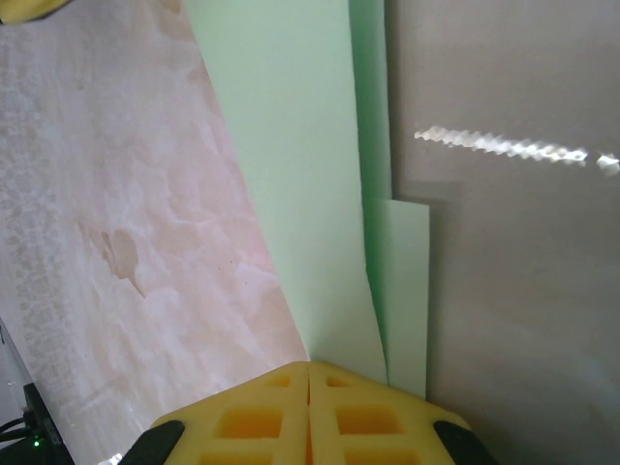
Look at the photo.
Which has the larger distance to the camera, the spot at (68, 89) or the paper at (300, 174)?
That would be the spot at (68, 89).

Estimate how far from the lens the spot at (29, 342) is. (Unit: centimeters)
39.9 cm or so.

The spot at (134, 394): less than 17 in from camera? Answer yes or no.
Yes.

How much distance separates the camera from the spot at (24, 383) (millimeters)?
I'd say 469 mm.

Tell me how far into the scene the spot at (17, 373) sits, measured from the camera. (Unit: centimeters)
About 49.3 cm.

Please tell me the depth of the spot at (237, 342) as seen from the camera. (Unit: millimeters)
It's roughly 116 mm from the lens.

